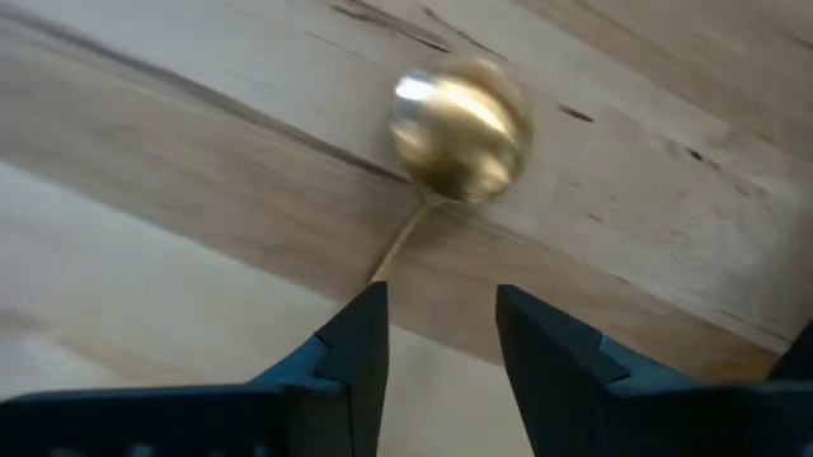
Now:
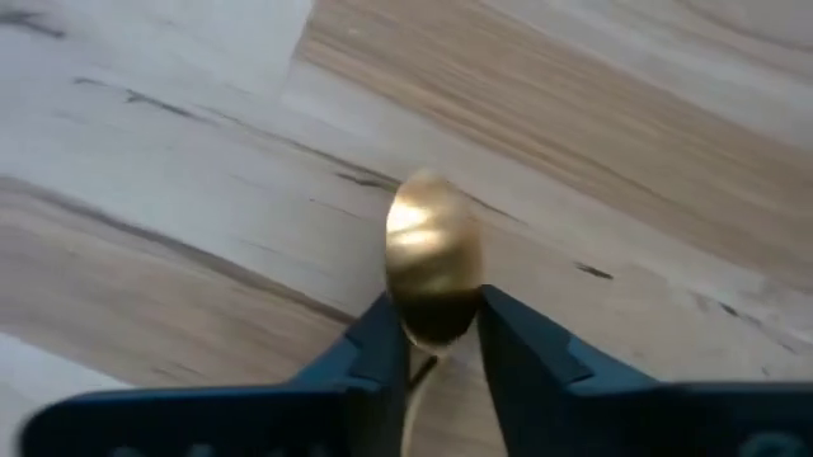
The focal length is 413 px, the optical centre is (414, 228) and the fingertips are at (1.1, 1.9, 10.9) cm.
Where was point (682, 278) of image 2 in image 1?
[655, 123]
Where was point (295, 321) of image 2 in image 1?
[293, 158]
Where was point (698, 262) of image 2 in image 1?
[671, 108]
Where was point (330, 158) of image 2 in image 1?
out of view
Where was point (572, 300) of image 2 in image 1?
[553, 141]
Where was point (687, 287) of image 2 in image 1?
[659, 132]
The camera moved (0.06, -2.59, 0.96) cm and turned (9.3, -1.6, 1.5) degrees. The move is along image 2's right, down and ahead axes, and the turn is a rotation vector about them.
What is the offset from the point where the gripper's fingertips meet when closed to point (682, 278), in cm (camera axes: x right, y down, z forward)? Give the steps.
Same point in image 1: (655, 123)
Lens distortion: small
Corrected for the turn = (655, 123) rotated by (-9.3, 1.6, -1.5) degrees = (662, 185)
Shift in y = 185 - 278 = -93 px
Pixels from centre = 185 - 228 = -43 px
Depth = (focal length * move down - pixels from centre * move ahead) / shift = (413 * (-2.59) - (-43) * 0.96) / (-93) = (-1069.67 - (-41.28)) / (-93) = -1028.39 / (-93) = 11.1 cm
Right of the camera = (x - centre x) * depth / focal length = (682 - 414) * 11.1 / 413 = 7.2 cm
Down from the camera = (y - centre y) * depth / focal length = (278 - 228) * 11.1 / 413 = 1.3 cm
Offset = (right, down, depth) - fingertips = (7.2, 1.3, 11.1) - (1.1, 1.9, 10.9) = (6.1, -0.6, 0.2) cm
Would closing now pinch that exact spot? no
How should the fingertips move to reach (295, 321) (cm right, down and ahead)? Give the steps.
Same point in image 1: (293, 158)
Lens distortion: small
Corrected for the turn = (293, 158) rotated by (-9.3, 1.6, -1.5) degrees = (306, 229)
Shift in y = 229 - 321 = -92 px
Pixels from centre = 229 - 228 = 1 px
Depth = (focal length * move down - pixels from centre * move ahead) / shift = (413 * (-2.59) - 1 * 0.96) / (-92) = (-1069.67 - 0.96) / (-92) = -1070.63 / (-92) = 11.6 cm
Right of the camera = (x - centre x) * depth / focal length = (295 - 414) * 11.6 / 413 = -3.3 cm
Down from the camera = (y - centre y) * depth / focal length = (321 - 228) * 11.6 / 413 = 2.6 cm
Offset = (right, down, depth) - fingertips = (-3.3, 2.6, 11.6) - (1.1, 1.9, 10.9) = (-4.4, 0.7, 0.7) cm
Would closing now pinch that exact spot? maybe
